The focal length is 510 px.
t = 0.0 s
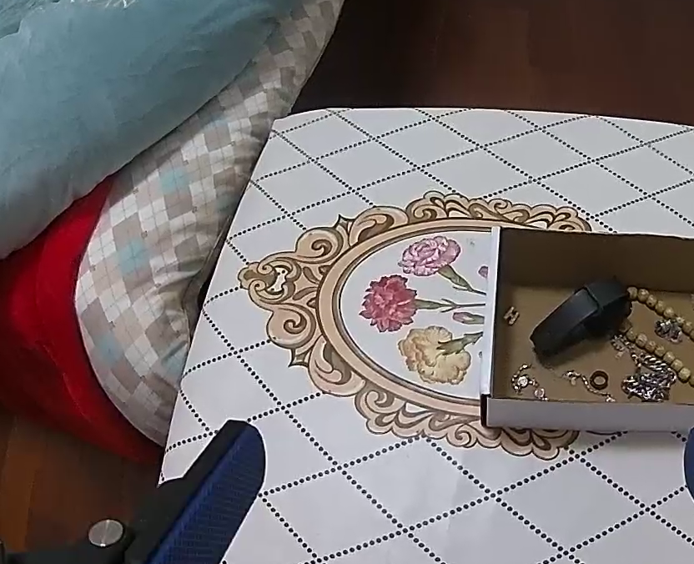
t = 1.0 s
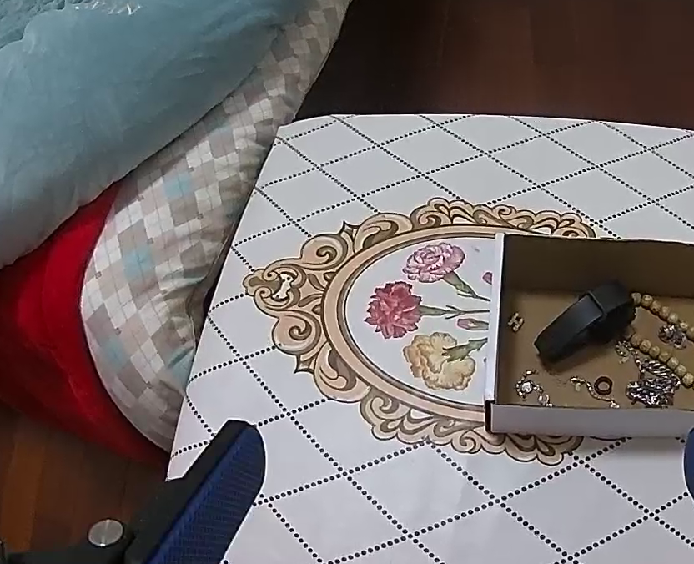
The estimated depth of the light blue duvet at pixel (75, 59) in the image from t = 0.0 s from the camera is 41.3 cm.
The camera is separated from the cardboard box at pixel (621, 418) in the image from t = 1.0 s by 26.2 cm.
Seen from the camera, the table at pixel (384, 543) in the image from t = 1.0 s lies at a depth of 30.7 cm.
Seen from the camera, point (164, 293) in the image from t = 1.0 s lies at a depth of 45.8 cm.
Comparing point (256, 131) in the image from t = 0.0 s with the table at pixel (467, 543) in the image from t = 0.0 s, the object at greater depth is point (256, 131) in the image from t = 0.0 s.
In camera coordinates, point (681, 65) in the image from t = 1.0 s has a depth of 107.1 cm.
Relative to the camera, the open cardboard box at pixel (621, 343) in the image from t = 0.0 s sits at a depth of 32.9 cm.
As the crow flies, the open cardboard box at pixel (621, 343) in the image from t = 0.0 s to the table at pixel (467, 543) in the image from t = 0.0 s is 18.0 cm.
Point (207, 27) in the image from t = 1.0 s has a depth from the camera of 48.5 cm.
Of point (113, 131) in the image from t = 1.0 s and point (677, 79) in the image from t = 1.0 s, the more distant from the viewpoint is point (677, 79) in the image from t = 1.0 s.
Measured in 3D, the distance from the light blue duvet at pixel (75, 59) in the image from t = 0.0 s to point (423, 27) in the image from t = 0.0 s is 114.1 cm.
